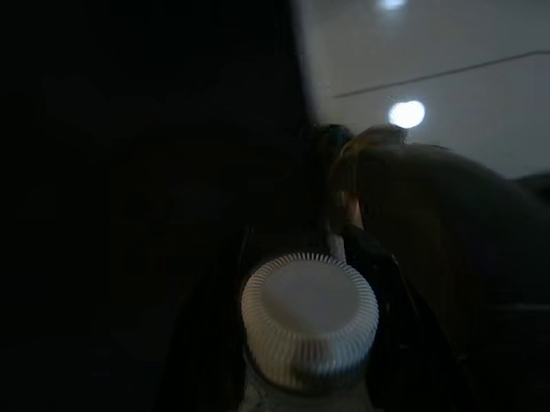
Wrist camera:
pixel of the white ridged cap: (309, 317)
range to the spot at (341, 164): 29.0 cm
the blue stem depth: No blue stem in view
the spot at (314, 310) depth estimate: 6.8 cm
